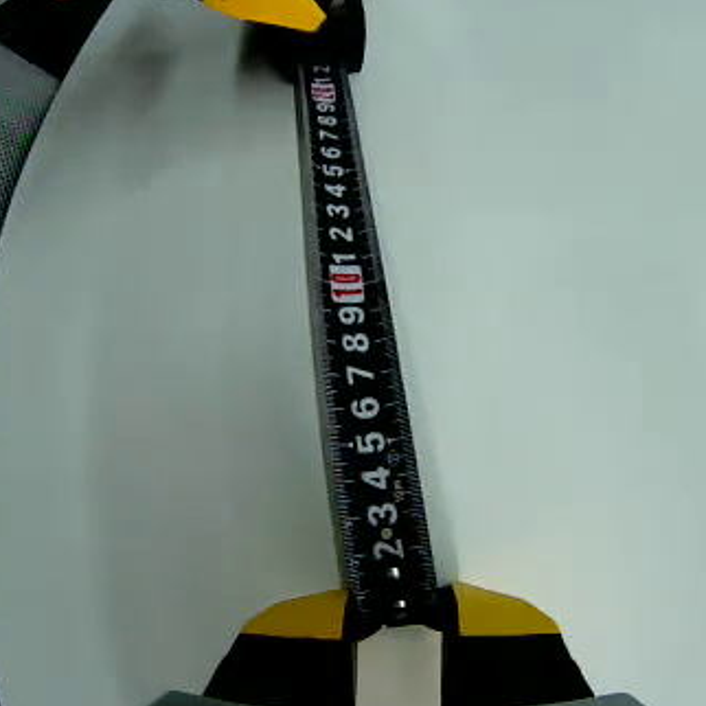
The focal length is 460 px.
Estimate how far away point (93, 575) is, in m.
0.126
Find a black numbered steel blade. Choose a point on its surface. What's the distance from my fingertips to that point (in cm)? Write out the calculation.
Where the fingertips would meet: at (413, 569), depth ≈ 12.5 cm
Black numbered steel blade: at (369, 452), depth ≈ 11.7 cm
Ahead = object depth - fingertip depth = 11.7 - 12.5 = -0.8 cm
Right of the fingertips ≈ -1.2 cm
Down from the fingertips ≈ -3.7 cm
Distance = √(ahead² + right² + down²) = √((-0.8)² + (-1.2)² + (-3.7)²) = 4.0 cm
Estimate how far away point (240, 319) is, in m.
0.150
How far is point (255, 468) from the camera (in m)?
0.136
